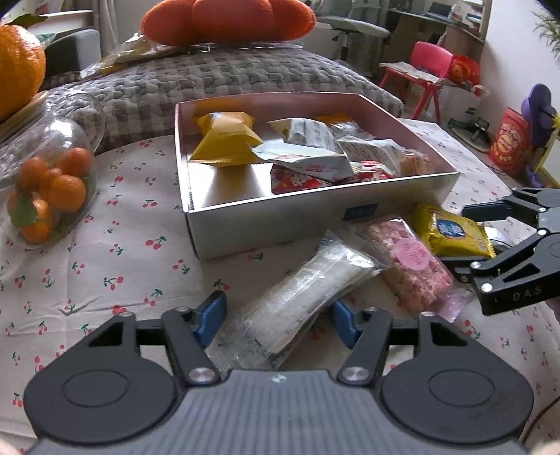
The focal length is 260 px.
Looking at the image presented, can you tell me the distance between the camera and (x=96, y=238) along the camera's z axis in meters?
0.18

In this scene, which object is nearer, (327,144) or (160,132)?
(327,144)

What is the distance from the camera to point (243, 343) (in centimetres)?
13.4

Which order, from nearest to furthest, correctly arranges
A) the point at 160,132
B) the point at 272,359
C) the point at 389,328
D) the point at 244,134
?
the point at 389,328, the point at 272,359, the point at 244,134, the point at 160,132

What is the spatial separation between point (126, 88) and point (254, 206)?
27.7 centimetres

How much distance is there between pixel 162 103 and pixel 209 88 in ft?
0.21

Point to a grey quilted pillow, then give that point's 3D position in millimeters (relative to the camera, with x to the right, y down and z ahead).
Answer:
(228, 81), at (-66, -208, 297)

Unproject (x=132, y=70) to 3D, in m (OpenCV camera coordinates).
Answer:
(-0.230, -0.264, 0.300)

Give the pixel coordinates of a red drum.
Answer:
(508, 140)

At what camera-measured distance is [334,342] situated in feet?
0.47

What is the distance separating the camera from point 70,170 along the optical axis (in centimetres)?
19.0

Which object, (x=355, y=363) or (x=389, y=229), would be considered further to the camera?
(x=389, y=229)

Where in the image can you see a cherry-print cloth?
(105,266)

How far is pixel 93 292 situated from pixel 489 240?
333mm

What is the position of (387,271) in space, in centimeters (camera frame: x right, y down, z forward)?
(7.4, 2.3, 16.5)

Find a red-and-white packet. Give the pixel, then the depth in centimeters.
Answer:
(298, 180), 18.3 centimeters

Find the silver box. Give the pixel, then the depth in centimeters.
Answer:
[280,224], 17.3 centimeters

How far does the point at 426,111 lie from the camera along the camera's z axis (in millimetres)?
1366

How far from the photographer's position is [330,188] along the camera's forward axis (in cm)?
16.3

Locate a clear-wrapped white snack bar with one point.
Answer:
[298,301]

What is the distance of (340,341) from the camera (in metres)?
0.14

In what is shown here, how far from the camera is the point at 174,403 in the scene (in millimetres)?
48

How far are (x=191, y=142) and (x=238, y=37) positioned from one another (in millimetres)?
260
